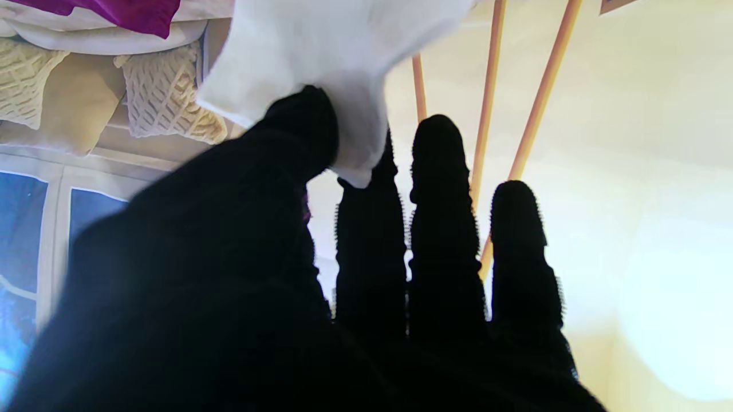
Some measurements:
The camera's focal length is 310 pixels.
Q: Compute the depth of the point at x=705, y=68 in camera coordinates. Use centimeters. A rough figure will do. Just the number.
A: 24
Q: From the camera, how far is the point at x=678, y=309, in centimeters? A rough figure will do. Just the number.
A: 28
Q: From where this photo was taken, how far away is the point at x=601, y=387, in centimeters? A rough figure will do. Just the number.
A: 33
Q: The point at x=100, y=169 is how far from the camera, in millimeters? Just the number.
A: 557
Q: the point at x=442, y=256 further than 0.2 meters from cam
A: nope
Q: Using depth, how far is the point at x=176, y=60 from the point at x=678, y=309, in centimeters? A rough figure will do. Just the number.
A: 73
